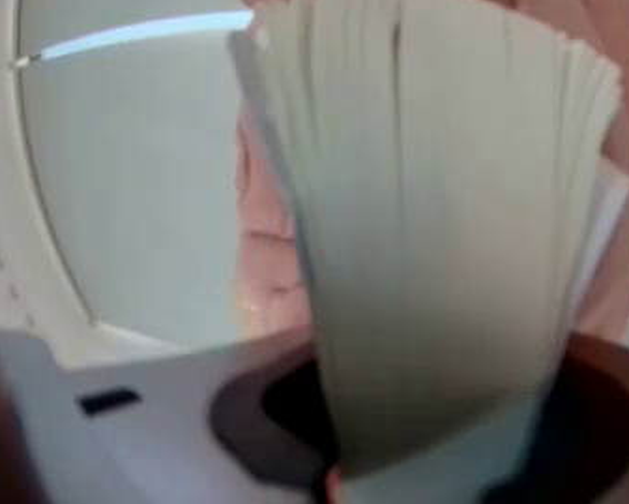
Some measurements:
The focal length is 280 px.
**Question:** What depth does the camera see the spot at (201, 6) at?
**Answer:** 76.8 centimetres.

**Question:** More than 39 centimetres between the camera and the spot at (296, 276)?
**Answer:** Yes.

**Question:** what depth is the spot at (253, 302) at
**Answer:** 68.3 centimetres.

**Question:** Depth ordering question: the spot at (171, 135) in front of the spot at (163, 199) relative to the camera?
**Answer:** Yes.

**Question:** What depth does the camera see the spot at (199, 325) at?
**Answer:** 162.8 centimetres.

**Question:** Find the distance between the spot at (191, 317) and the camera.
**Answer:** 160.9 centimetres.

